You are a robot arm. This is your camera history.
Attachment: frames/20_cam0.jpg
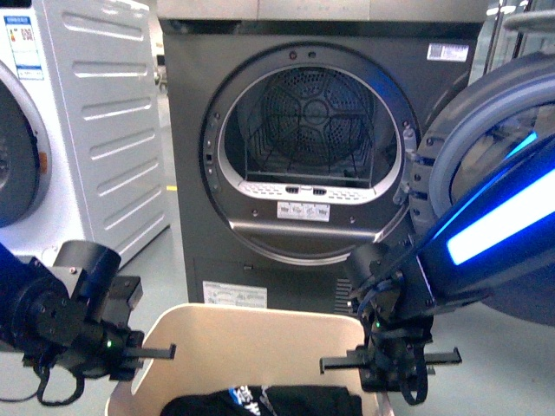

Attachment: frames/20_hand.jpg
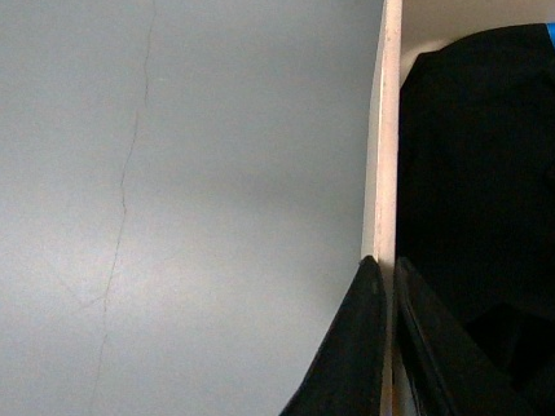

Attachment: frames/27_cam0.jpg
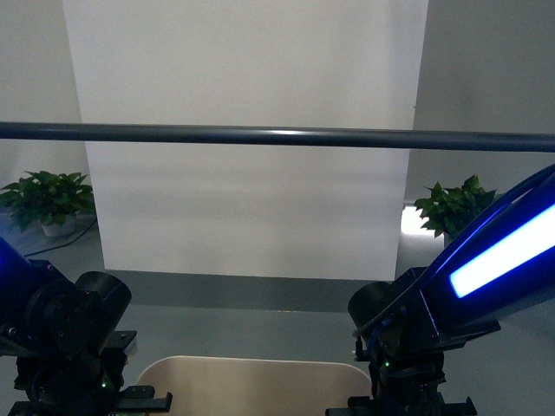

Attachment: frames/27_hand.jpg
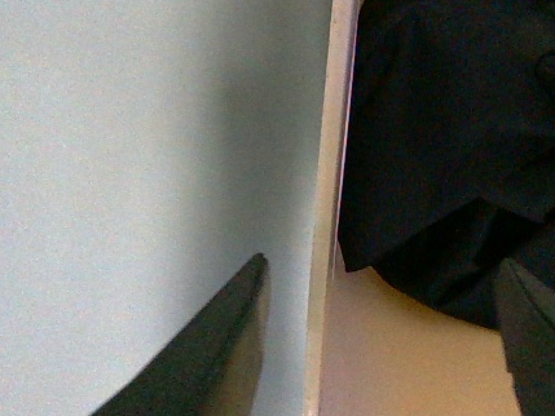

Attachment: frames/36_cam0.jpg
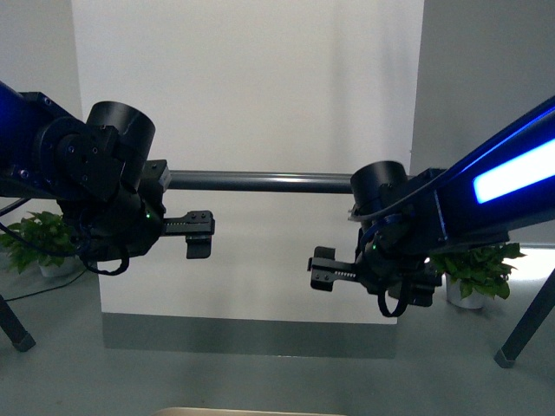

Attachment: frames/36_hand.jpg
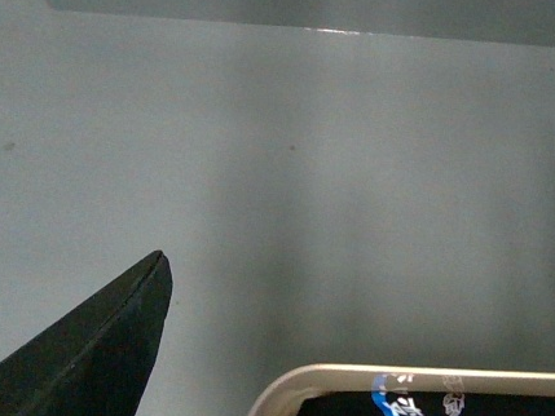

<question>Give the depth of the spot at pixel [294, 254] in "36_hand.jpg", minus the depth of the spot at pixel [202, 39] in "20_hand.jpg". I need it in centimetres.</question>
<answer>27.9</answer>
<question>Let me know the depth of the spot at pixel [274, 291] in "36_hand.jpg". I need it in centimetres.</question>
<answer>60.3</answer>
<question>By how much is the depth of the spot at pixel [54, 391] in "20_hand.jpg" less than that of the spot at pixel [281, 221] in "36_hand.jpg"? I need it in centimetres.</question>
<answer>31.8</answer>
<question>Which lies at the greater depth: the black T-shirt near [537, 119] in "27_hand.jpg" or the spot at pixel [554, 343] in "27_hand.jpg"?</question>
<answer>black T-shirt near [537, 119] in "27_hand.jpg"</answer>
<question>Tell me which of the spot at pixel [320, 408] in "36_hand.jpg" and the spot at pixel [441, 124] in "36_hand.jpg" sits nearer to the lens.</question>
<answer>spot at pixel [320, 408] in "36_hand.jpg"</answer>
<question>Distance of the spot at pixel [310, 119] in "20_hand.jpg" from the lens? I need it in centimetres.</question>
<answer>32.2</answer>
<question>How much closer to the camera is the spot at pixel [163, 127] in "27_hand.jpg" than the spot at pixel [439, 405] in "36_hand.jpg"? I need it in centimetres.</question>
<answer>12.9</answer>
